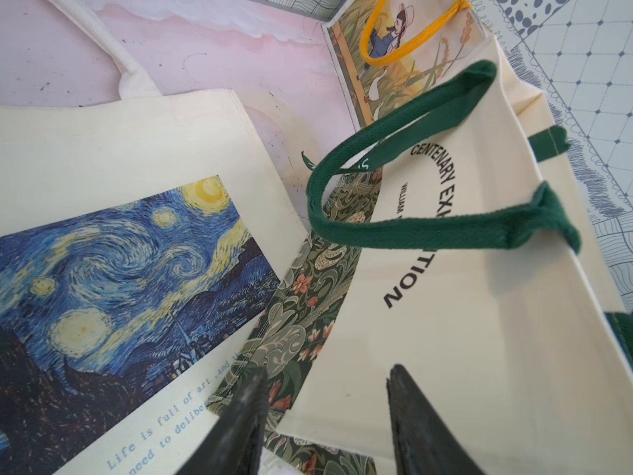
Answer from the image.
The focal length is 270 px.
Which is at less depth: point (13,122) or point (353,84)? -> Point (13,122).
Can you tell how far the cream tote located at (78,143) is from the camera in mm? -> Around 241 millimetres.
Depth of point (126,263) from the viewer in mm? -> Around 225 millimetres.
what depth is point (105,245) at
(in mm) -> Around 223 millimetres.
